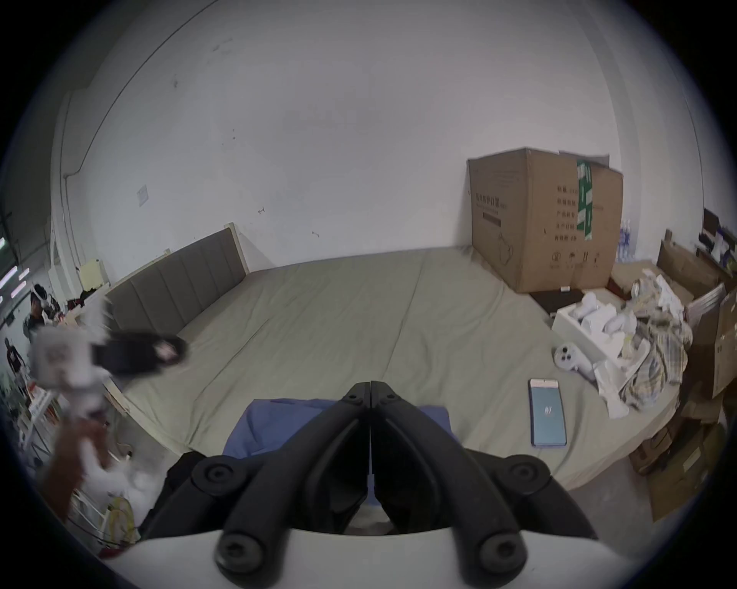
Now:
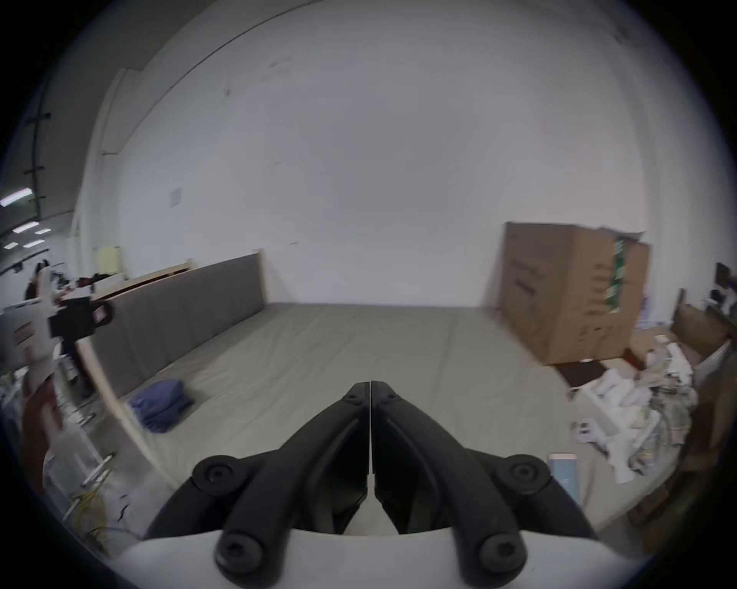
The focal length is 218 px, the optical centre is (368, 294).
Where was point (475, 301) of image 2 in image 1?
[447, 241]
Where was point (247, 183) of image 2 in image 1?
[209, 163]
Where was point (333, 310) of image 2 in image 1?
[308, 267]
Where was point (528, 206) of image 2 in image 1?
[491, 142]
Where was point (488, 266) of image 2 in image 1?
[455, 205]
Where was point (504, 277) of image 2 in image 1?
[473, 214]
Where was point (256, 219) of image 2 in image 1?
[223, 196]
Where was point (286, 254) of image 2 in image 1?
[256, 222]
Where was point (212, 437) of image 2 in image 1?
[202, 397]
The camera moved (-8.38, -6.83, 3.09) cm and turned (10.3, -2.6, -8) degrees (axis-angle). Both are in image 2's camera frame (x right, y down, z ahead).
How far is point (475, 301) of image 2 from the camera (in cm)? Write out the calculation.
Same point in image 1: (447, 241)
Lens distortion: too large to triangulate
Depth ≈ 117.9 cm
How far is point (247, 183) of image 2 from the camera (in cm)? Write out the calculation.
Same point in image 1: (209, 163)
Lens distortion: too large to triangulate
Depth ≈ 123.5 cm
